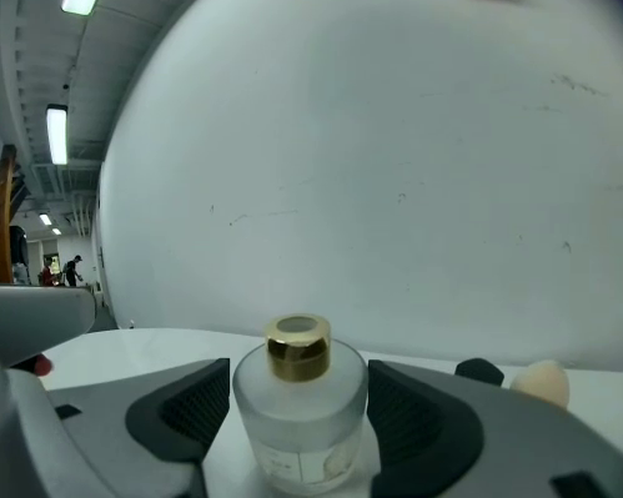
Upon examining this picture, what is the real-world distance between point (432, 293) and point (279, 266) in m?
0.20

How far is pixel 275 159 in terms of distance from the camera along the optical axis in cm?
26.3

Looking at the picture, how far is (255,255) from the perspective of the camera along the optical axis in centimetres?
29.5

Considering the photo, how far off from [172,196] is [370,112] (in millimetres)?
499

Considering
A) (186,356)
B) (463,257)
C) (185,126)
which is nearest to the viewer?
(463,257)

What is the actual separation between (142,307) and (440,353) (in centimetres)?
113.0

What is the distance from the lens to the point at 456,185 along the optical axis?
0.546 ft

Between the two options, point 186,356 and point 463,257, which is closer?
point 463,257

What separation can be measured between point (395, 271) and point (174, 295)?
58.4cm

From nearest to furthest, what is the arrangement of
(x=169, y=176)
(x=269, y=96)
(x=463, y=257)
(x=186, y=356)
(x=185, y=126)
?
(x=463, y=257)
(x=186, y=356)
(x=269, y=96)
(x=185, y=126)
(x=169, y=176)

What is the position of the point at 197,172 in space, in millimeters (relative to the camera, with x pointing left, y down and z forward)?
(247, -174, 361)

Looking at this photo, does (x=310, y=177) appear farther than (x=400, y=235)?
Yes

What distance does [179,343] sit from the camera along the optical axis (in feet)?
0.77

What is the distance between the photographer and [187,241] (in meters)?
0.40

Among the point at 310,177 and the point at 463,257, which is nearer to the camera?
the point at 463,257

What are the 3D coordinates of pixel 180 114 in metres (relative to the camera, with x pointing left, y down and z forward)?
(0.360, -0.397, 0.404)

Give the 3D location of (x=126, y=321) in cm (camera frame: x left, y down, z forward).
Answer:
(155.5, 58.8, 108.4)

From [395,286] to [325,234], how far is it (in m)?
0.10

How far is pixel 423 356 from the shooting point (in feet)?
0.62

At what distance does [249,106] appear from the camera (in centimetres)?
28.2

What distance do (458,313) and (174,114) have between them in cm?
79.0

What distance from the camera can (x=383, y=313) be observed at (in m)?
0.21

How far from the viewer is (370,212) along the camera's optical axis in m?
0.21
